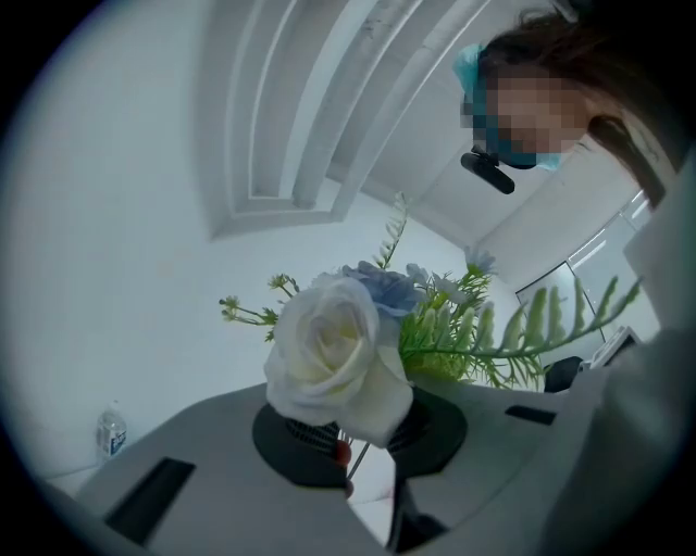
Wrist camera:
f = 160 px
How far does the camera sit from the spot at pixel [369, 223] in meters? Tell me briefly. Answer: Approximately 1.06 metres.
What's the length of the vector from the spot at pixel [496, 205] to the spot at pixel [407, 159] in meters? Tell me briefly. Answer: About 1.53 metres apart.
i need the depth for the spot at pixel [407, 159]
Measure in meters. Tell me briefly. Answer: Looks like 1.59 metres.
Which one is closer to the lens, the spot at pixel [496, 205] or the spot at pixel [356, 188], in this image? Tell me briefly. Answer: Should be the spot at pixel [356, 188].
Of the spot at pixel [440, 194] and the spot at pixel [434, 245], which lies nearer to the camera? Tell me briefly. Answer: The spot at pixel [434, 245], it seems.
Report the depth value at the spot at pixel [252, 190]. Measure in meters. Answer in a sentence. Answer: That's 0.76 metres.
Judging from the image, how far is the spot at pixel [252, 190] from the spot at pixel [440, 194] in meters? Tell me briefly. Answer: 2.16 metres
